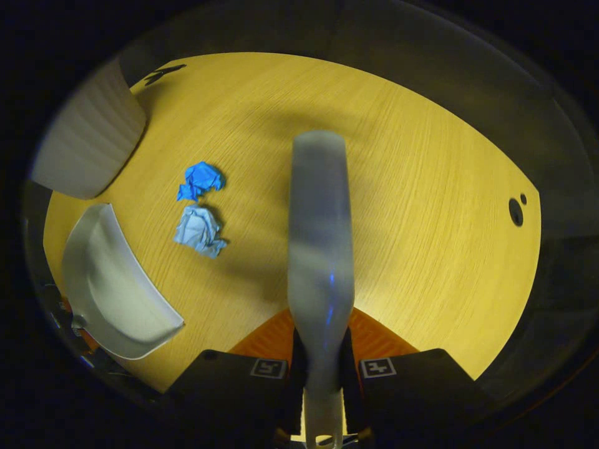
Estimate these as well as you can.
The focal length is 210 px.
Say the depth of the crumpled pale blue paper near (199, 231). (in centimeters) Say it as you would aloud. sixteen centimetres
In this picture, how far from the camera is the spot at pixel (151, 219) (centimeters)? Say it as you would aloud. eighteen centimetres
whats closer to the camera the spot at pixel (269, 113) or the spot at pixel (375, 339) the spot at pixel (375, 339)
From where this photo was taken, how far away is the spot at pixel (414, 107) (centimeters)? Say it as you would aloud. twenty-one centimetres
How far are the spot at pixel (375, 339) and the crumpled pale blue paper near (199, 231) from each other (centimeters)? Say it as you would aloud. sixteen centimetres
